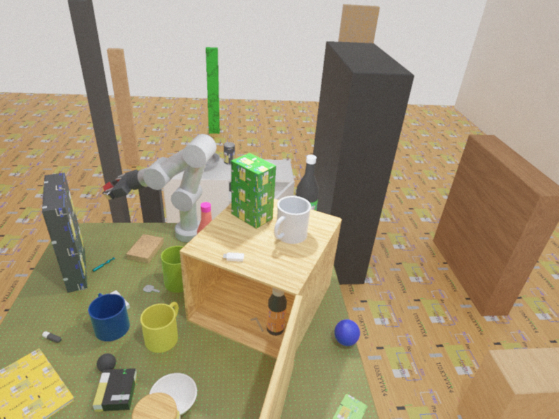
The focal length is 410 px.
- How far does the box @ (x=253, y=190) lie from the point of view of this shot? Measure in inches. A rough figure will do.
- Approx. 40 inches.
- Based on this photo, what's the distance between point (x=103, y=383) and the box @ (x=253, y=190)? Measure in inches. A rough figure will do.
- Approx. 22 inches.
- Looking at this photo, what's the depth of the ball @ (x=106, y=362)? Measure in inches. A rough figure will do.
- Approx. 37 inches.
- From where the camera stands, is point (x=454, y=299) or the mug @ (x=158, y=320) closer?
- The mug @ (x=158, y=320).
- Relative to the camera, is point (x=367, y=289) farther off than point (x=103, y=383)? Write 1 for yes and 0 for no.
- 1
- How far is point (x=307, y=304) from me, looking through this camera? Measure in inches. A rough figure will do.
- Approx. 40 inches.
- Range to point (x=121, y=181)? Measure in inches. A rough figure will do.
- Approx. 53 inches.
